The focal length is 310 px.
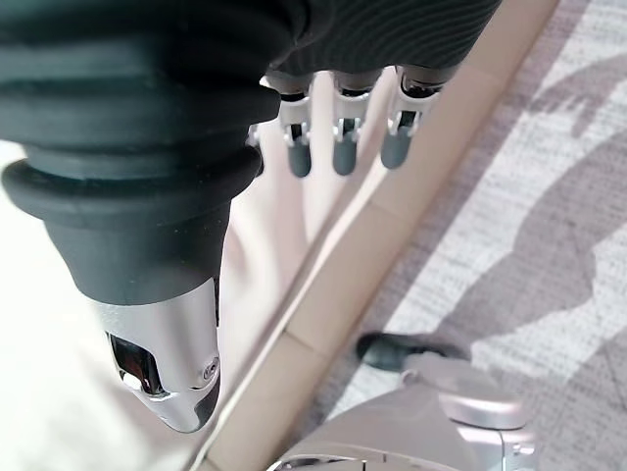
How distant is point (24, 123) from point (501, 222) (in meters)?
0.626

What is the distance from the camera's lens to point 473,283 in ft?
1.774

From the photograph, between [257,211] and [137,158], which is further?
[257,211]

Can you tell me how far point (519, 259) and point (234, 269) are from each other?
0.481 m

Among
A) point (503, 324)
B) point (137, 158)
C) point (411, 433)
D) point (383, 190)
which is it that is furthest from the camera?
point (503, 324)

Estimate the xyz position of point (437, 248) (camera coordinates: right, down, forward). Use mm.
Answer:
(254, -4, 567)

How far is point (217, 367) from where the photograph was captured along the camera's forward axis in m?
0.084

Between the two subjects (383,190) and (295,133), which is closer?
(295,133)

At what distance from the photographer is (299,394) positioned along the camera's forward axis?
16.23 inches

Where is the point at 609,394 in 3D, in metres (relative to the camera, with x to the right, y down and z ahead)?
(0.474, 0.219, 0.463)

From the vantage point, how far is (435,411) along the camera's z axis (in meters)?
0.182

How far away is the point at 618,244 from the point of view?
0.472 metres

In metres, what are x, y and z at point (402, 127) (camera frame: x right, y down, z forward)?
(0.055, -0.065, 0.164)

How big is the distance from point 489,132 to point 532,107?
0.251 ft

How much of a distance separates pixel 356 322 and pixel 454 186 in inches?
13.17

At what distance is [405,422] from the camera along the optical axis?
161 millimetres

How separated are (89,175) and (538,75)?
731 millimetres

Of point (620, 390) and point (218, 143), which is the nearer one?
point (218, 143)

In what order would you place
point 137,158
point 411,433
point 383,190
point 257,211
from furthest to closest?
point 383,190 > point 257,211 > point 411,433 > point 137,158

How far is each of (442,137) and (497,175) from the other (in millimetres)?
226

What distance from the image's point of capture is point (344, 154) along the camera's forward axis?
0.193 metres

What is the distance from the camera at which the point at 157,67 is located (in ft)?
0.144

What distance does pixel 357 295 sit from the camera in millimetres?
402
